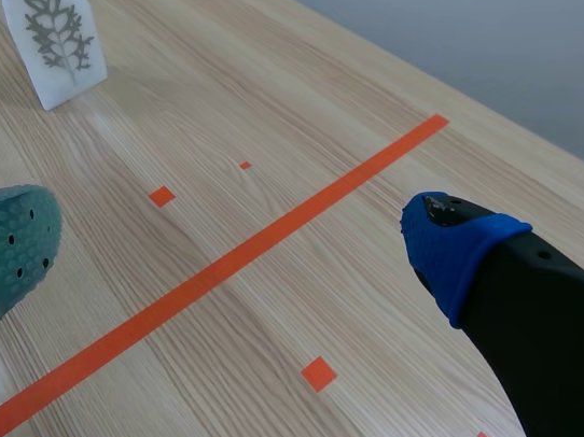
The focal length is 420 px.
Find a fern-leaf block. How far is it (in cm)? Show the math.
Location: (54, 30)
Edges: (16, 45), (92, 12)
Apparent size = √((92 − 16)² + (45 − 12)²) = 83 px
Physical size ≈ 9.0 cm
Depth = focal length × physical size ÷ apparent size = 420 × 9.0 ÷ 83 = 45.5 cm
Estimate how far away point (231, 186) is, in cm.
41.9
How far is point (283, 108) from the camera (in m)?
0.502
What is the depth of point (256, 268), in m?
0.361
